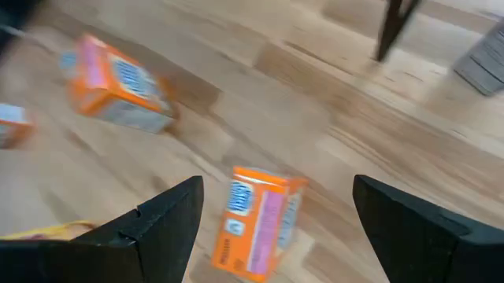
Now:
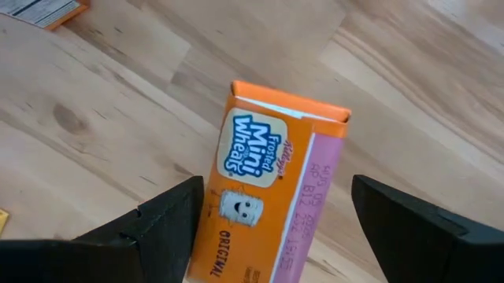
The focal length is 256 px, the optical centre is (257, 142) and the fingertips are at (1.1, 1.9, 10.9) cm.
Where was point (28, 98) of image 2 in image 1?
[139, 173]
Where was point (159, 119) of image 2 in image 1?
[211, 186]
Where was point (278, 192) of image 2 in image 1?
[250, 219]
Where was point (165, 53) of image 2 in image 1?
[219, 145]
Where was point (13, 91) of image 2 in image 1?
[132, 168]
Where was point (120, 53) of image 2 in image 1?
[194, 145]
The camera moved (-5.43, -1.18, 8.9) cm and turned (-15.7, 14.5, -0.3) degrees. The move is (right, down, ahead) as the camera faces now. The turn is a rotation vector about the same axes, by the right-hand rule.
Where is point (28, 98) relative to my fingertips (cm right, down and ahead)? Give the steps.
In image 1: (139, 173)
Lens distortion: small, but the point shifts too little to triangulate reliably
Depth by eye ≈ 21.3 cm
Right of the camera ≈ -19.3 cm
Down from the camera ≈ -3.7 cm
Offset = (right, down, depth) - fingertips = (-19.3, -3.7, 21.3) - (1.1, 1.9, 10.9) = (-20.4, -5.6, 10.4) cm
Would closing now pinch that exact spot? no
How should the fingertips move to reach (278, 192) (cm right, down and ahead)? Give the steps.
In image 1: (250, 219)
Lens distortion: small
Corrected for the turn = (250, 219) rotated by (15.7, -14.5, 0.3) degrees = (184, 148)
Disparity in x = 184 - 278 = -94 px
Pixels from centre = 184 - 257 = -73 px
Depth = (focal length · move right - pixels from centre · move ahead) / disparity = (256 · (-5.43) - (-73) · 8.9) / (-94) = (-1390.08 - (-649.7)) / (-94) = -740.38 / (-94) = 7.9 cm
Right of the camera = (x - centre x) · depth / focal length = (278 - 257) · 7.9 / 256 = 0.6 cm
Down from the camera = (y - centre y) · depth / focal length = (192 - 142) · 7.9 / 256 = 1.5 cm
Offset = (right, down, depth) - fingertips = (0.6, 1.5, 7.9) - (1.1, 1.9, 10.9) = (-0.5, -0.4, -3.0) cm
Would closing now pinch that exact spot? maybe
